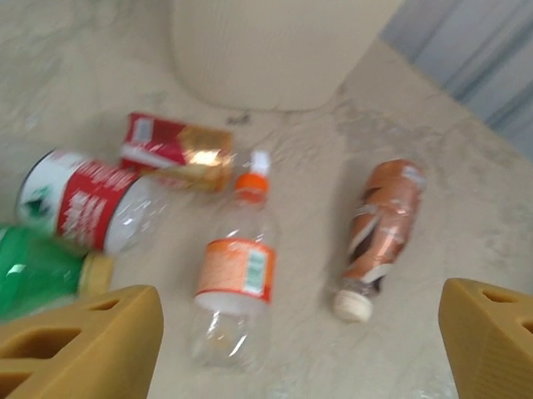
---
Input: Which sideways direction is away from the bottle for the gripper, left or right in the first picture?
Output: right
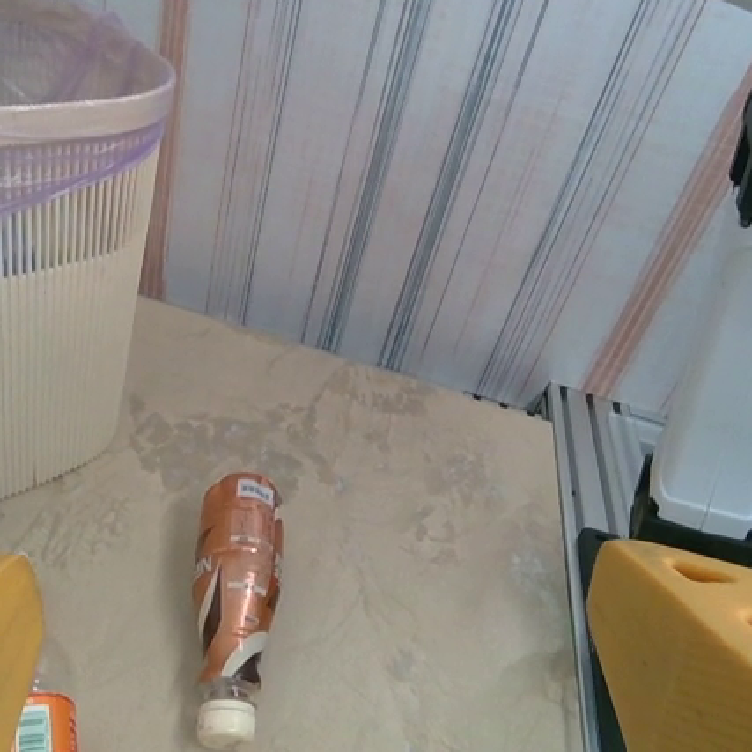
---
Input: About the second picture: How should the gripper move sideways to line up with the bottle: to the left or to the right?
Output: left
